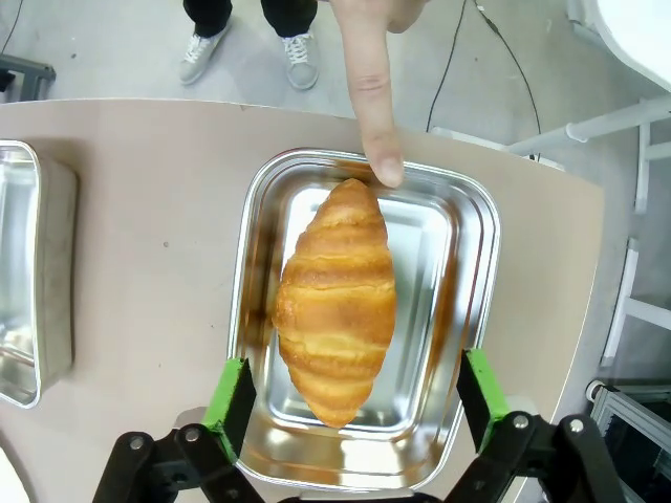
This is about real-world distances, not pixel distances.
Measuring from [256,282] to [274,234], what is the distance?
33 millimetres

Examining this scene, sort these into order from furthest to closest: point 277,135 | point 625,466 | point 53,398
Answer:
point 625,466
point 53,398
point 277,135

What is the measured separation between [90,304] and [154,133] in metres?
0.131

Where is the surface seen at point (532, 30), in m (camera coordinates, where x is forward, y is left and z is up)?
(1.033, -0.695, 0.809)

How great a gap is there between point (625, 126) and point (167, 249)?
2.345ft

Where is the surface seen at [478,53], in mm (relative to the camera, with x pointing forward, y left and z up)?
(1048, -468, 673)

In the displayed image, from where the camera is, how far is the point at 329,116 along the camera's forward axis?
0.732ft

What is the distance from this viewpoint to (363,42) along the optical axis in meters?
0.137

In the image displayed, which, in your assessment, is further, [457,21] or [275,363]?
[457,21]

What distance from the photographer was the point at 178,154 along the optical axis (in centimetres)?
22.5

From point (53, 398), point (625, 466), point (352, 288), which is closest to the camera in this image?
point (352, 288)

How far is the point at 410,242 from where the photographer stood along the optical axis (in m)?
0.232

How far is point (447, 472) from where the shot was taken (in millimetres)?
250

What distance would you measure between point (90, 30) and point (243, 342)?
4.823 feet

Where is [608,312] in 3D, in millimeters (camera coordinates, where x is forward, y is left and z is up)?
(1132, -1009, -195)

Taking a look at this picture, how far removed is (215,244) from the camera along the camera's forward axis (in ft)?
0.757

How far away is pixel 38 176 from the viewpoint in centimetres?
17.2

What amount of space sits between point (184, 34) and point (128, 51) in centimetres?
21.0

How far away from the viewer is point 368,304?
18.9 centimetres

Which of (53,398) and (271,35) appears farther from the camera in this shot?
(271,35)

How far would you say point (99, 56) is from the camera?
1.002 m

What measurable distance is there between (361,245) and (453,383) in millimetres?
95

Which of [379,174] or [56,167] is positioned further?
[56,167]
